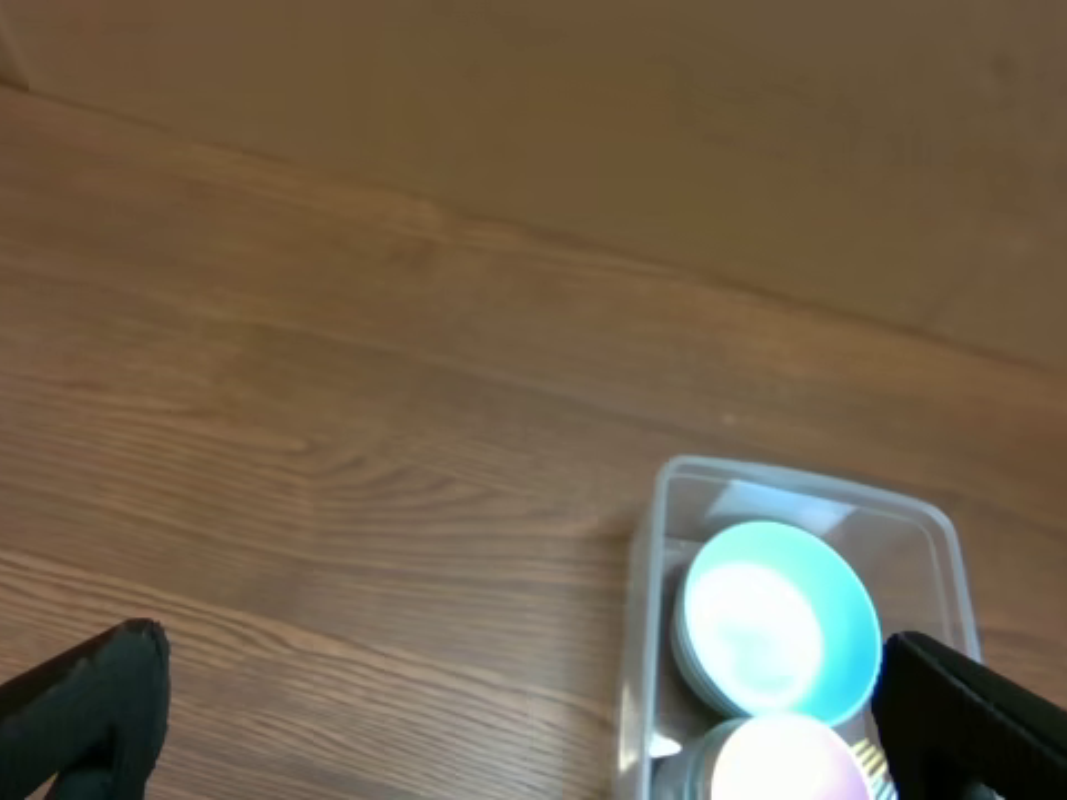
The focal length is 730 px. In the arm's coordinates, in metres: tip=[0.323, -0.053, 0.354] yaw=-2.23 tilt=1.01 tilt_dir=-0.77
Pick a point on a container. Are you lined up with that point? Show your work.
Container: at (890, 532)
Where the gripper would land if lowered vertically: (411, 794)
Gap right in the picture ≈ 0.279 m
Gap up in the picture ≈ 0.146 m
Picture right, in the arm's axes = (cos(yaw), sin(yaw)) = (cos(-2.23), sin(-2.23)) = (-0.612, -0.790)
Picture up, in the arm's axes = (-sin(yaw), cos(yaw)) = (0.790, -0.612)
Move = gap right · picture right + gap up · picture up = 0.279 · (-0.612, -0.790) + 0.146 · (0.790, -0.612) = (-0.055, -0.310) m
Goal = tip + move = (0.323, -0.053) + (-0.055, -0.310) = (0.268, -0.363) m
Length of the move = √((-0.055)² + (-0.310)²) = 0.315 m
Lined up (within 0.02 m)? 0.315 ≥ 0.02, so no
